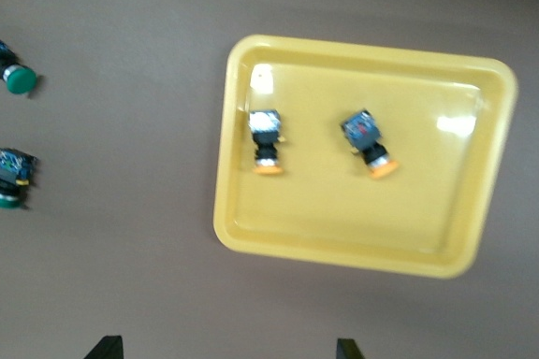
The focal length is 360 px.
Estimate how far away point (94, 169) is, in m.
0.495
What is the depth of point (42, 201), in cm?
51.0
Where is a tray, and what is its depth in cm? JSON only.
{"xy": [348, 254], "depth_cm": 47.4}
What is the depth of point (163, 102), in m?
0.469
